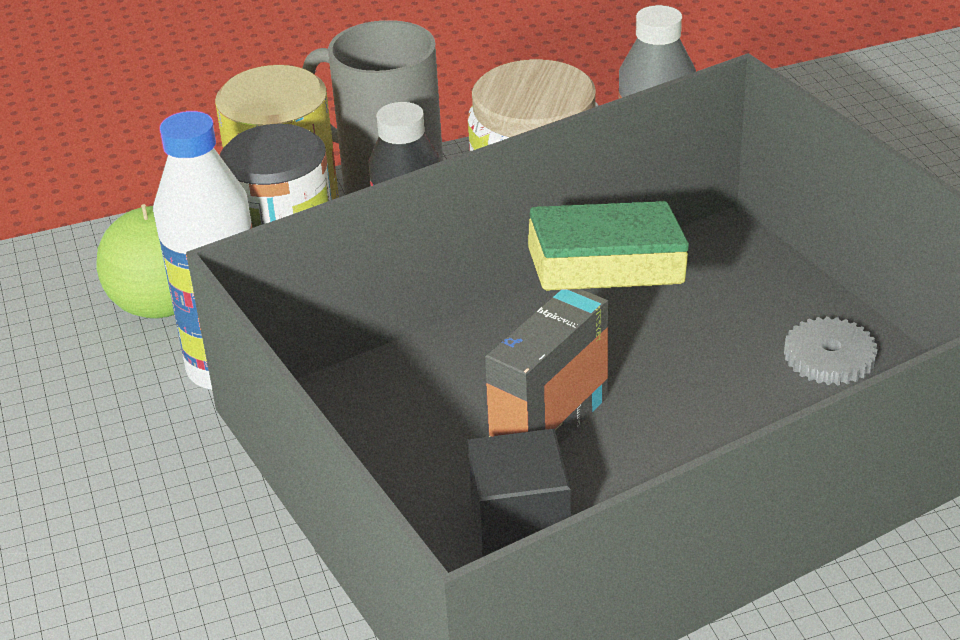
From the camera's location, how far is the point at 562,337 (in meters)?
0.918

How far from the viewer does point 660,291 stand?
1072 mm

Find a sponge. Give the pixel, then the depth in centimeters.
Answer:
(607,245), 94.0 centimeters

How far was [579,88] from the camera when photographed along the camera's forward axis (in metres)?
1.055

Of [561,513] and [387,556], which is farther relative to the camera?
[561,513]

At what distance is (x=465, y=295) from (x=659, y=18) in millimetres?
226

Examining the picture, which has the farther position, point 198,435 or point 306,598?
point 198,435

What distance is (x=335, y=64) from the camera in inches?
43.69

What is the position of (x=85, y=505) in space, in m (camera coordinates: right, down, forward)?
(-0.228, 0.107, 0.943)

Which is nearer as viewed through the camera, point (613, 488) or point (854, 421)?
point (854, 421)

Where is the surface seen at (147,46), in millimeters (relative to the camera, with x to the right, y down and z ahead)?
(-552, -454, 2713)

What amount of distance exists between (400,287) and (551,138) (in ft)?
0.435

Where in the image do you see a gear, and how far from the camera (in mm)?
[824, 362], 995 mm

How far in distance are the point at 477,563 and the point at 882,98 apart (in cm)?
67.0

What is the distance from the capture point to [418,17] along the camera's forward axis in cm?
275.1

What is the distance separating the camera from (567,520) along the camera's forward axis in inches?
29.51

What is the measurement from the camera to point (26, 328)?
1.076m

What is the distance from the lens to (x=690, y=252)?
110.5cm

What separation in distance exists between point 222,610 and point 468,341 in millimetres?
254
